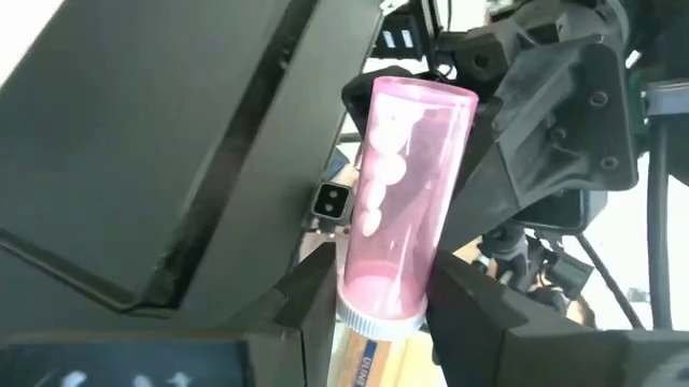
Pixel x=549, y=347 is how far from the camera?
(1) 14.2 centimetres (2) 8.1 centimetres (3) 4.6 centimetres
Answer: 3
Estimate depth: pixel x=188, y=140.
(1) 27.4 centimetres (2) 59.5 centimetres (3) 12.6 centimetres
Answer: 1
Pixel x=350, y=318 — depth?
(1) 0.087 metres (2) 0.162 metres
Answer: 1
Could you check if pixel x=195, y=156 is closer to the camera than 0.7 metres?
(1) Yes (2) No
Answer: 1
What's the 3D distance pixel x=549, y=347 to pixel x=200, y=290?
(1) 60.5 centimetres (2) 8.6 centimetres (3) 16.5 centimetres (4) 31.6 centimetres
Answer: 4
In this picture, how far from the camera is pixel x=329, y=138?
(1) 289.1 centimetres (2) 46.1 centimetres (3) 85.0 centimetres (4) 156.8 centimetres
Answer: 2
